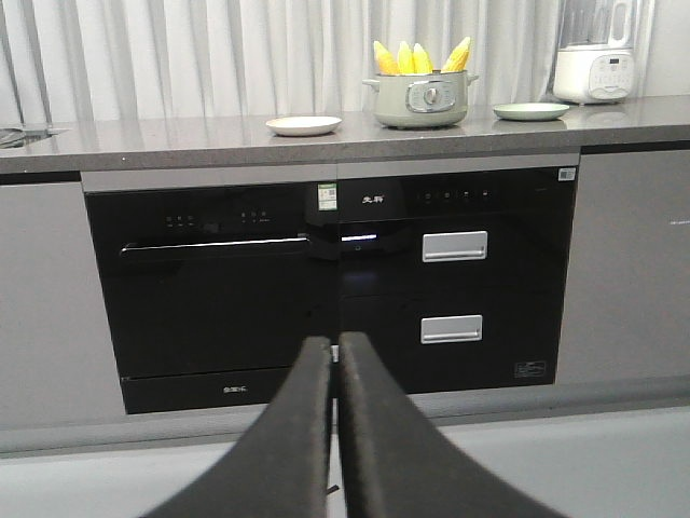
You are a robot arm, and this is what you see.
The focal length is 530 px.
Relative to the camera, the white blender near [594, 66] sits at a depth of 1.6m.
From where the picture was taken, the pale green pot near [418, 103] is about 1.3m away.
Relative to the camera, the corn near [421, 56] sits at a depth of 1.5m.
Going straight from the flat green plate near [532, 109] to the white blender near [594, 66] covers 0.3m.
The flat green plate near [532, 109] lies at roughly 1.5m from the camera.
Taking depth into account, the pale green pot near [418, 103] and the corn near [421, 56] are 0.2m apart.
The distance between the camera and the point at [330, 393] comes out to 0.1m.
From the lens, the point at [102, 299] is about 1.3m away.
